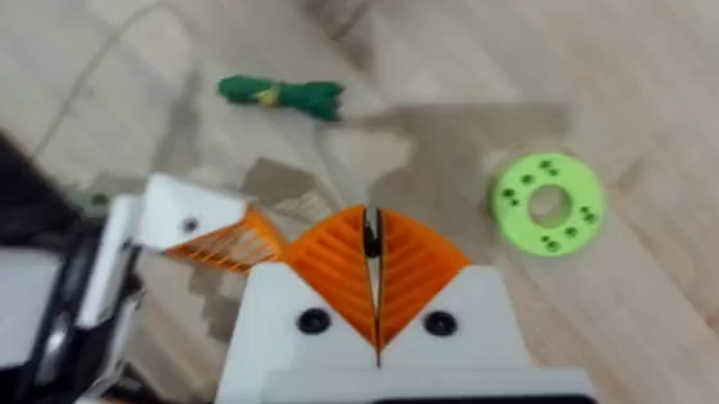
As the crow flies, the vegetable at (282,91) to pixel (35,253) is 21.5 centimeters.
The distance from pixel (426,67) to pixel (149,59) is 24.4 centimeters.
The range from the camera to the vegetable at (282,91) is 38.6 centimeters.
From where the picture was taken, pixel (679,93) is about 38.1 centimeters away.
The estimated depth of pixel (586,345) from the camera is 42.4 centimeters.
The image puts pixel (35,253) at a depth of 23.3 centimeters.
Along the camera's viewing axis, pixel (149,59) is 41.1 centimeters out.
